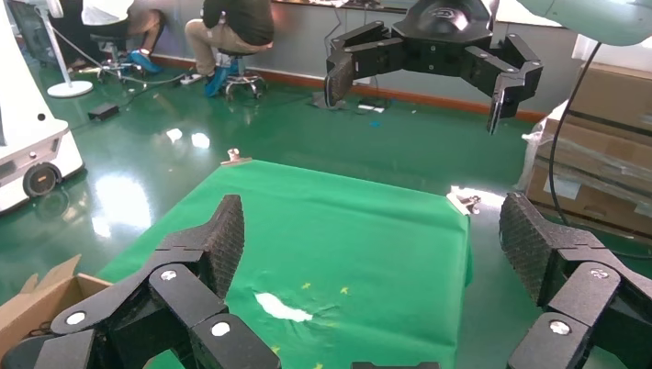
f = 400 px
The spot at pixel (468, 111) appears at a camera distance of 3.30 metres.
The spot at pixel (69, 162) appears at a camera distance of 2.44 metres.
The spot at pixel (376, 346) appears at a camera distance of 0.57 metres.
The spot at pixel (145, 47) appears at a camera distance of 4.07 metres.
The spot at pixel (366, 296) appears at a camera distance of 0.65 metres.
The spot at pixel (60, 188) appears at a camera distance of 2.34 metres.
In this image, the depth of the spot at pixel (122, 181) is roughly 2.42 metres.
